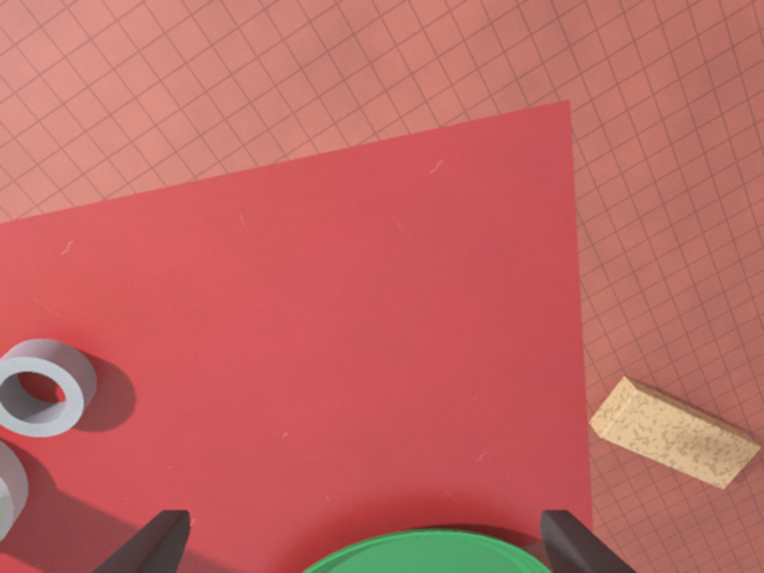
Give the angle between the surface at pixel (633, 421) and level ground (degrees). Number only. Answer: 0
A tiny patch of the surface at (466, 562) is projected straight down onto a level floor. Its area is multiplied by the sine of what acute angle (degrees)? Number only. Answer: 90
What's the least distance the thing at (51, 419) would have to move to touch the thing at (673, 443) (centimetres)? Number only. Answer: 29.3
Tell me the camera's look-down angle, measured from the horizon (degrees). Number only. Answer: 66
